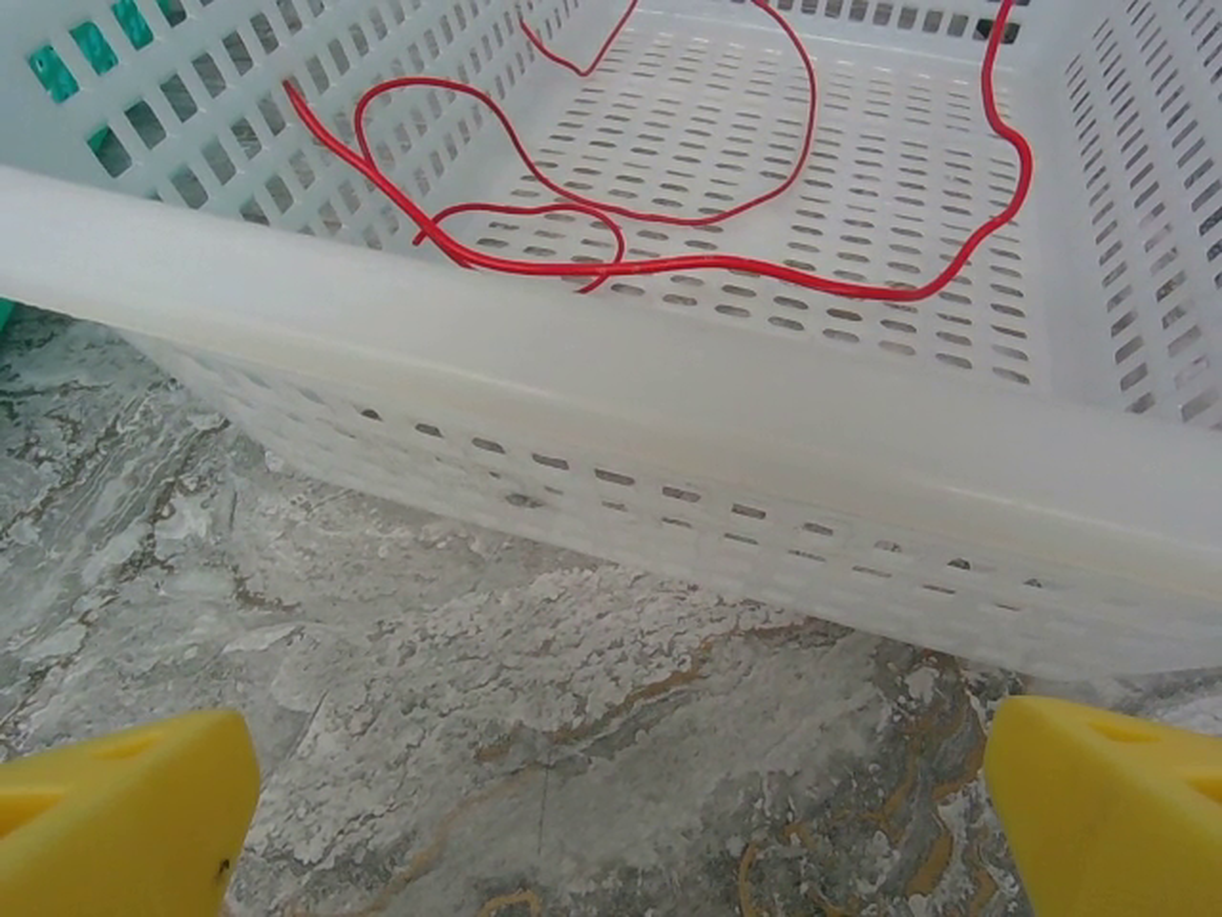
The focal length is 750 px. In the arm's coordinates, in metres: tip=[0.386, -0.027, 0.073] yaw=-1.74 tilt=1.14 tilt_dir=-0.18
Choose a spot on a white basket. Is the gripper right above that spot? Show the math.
White basket: at (936, 472)
Going straight down, the gripper lands at: (614, 851)
Error right in the image ≈ 0.025 m
Error up in the image ≈ 0.006 m
Image right, in the arm's axes = (cos(yaw), sin(yaw)) = (cos(-1.74), sin(-1.74)) = (-0.168, -0.986)
Image up, in the arm's axes = (-sin(yaw), cos(yaw)) = (0.986, -0.168)
Move = error right × image right + error up × image up = 0.025 × (-0.168, -0.986) + 0.006 × (0.986, -0.168) = (0.002, -0.026) m
New position = tip + move = (0.386, -0.027) + (0.002, -0.026) = (0.388, -0.053) m
Length of the move = √(0.002² + (-0.026)²) = 0.026 m
Lined up (within 0.02 m)? 0.026 ≥ 0.02, so no
